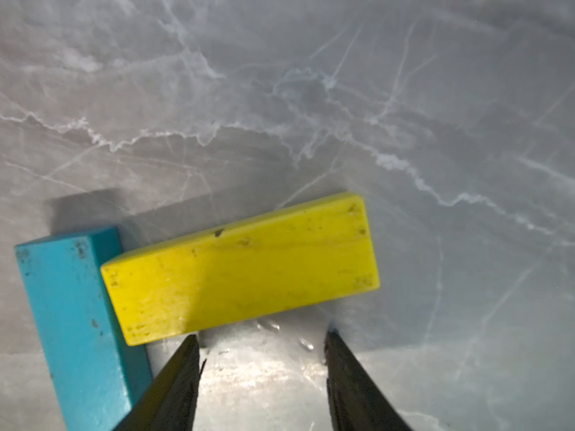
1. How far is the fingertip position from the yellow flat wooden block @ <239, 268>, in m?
Something like 0.037 m.
